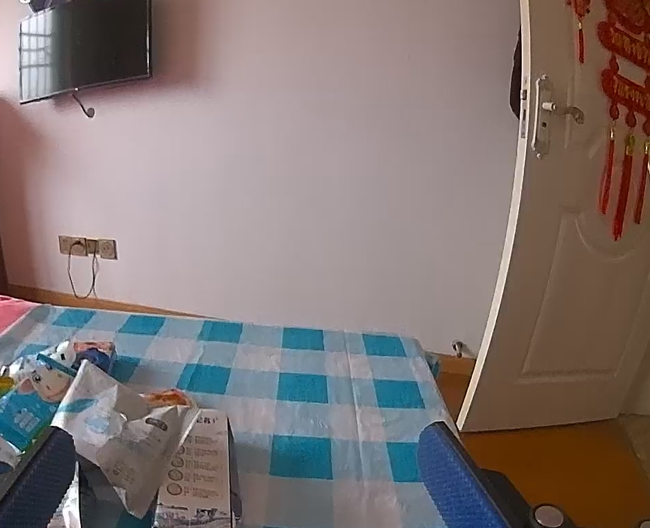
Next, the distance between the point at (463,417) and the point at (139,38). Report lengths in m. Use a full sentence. The direct distance between the point at (463,417) and the point at (139,38) works out to 1.73 m.
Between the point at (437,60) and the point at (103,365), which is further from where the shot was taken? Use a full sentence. Between the point at (437,60) and the point at (103,365), the one that lies farther from the camera is the point at (437,60).
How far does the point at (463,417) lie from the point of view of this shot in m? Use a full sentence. The distance from the camera to the point at (463,417) is 1.24 m.
